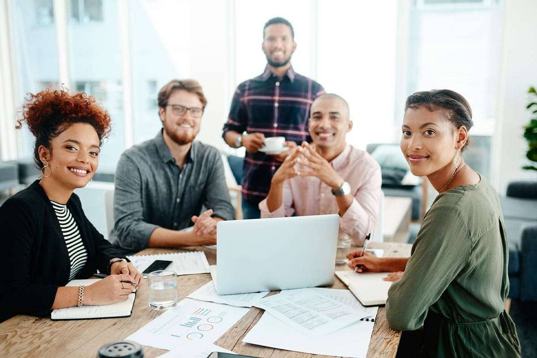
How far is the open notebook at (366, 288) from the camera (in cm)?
151.5
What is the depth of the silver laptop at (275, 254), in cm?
145.7
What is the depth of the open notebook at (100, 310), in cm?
131.5
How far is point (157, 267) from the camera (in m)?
1.711
